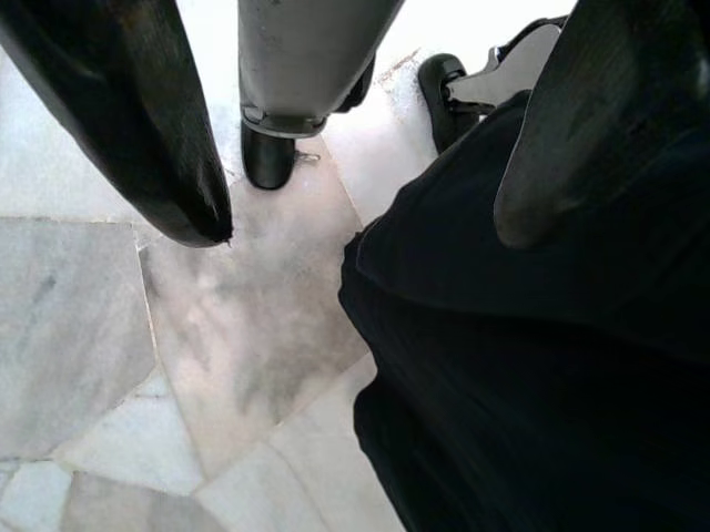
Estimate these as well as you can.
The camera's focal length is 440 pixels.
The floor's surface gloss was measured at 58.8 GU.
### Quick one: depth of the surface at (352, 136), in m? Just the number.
0.626

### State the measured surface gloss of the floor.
58.8 GU

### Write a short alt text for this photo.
A downward view of black fabric and dark gripper fingers above a pale stone-tiled floor.

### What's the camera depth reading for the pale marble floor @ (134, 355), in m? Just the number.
0.594

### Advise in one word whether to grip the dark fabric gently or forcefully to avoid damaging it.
Gently

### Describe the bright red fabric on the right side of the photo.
The fabric on the right isn't red; it is black or very dark, with soft folds.

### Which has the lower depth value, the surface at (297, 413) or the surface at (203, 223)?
surface at (203, 223)

